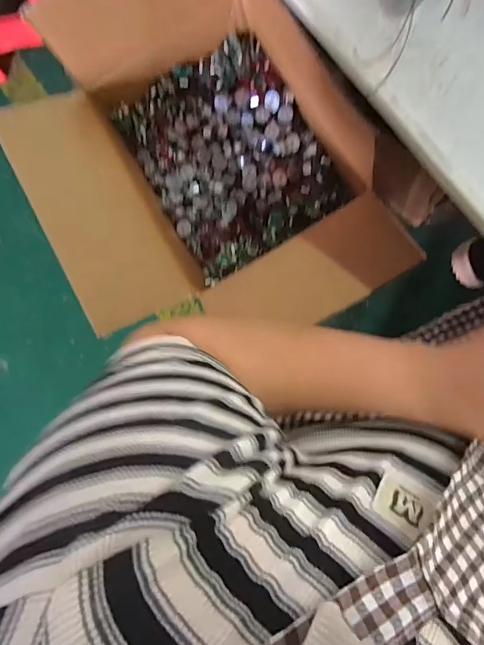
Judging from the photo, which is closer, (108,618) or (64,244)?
(108,618)

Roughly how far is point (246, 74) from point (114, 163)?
25.3cm

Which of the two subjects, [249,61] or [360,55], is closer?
[360,55]

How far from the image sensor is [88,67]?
0.601 metres

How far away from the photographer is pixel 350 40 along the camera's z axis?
31.6 cm

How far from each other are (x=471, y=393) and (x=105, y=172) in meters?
0.522

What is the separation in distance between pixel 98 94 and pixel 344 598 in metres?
0.703

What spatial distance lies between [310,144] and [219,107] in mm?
151

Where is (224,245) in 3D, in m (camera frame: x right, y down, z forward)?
(-0.024, -0.122, 0.674)

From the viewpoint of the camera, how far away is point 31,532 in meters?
0.148

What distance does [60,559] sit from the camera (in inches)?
5.20

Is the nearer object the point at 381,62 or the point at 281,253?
the point at 381,62

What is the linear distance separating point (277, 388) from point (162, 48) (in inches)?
22.84

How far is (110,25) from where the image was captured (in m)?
0.564

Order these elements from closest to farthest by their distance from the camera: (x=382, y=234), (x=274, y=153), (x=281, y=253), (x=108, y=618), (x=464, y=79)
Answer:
(x=108, y=618)
(x=464, y=79)
(x=382, y=234)
(x=281, y=253)
(x=274, y=153)

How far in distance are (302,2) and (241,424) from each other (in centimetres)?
32.6

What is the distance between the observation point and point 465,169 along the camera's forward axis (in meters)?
0.292

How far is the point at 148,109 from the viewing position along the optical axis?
680 millimetres

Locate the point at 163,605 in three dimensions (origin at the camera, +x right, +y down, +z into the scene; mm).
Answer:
(-22, 82, 126)

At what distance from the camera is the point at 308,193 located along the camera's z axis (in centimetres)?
63.5

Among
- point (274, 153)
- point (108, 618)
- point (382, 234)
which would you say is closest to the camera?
point (108, 618)

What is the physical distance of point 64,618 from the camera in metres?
0.122

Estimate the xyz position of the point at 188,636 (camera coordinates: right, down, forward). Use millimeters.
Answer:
(-15, 89, 123)
